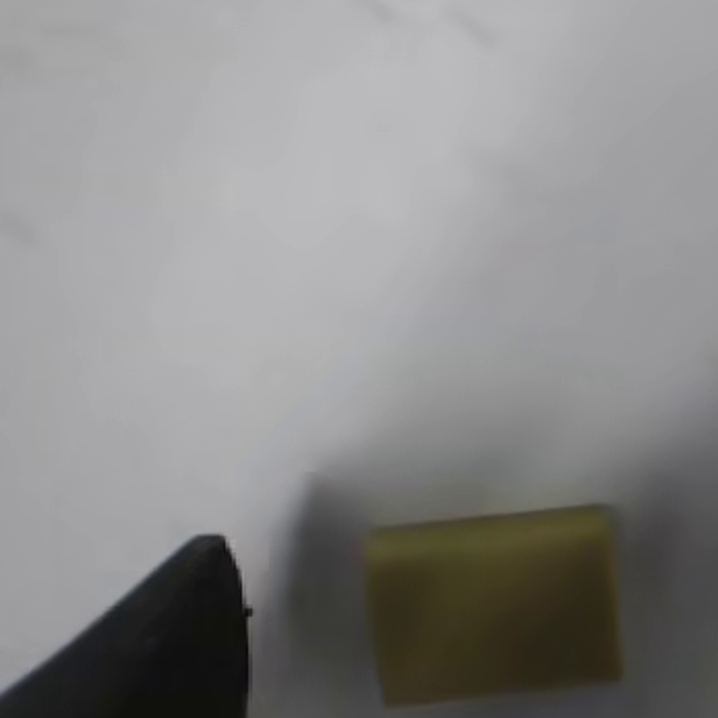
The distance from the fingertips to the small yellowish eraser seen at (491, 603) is 0.4 centimeters.
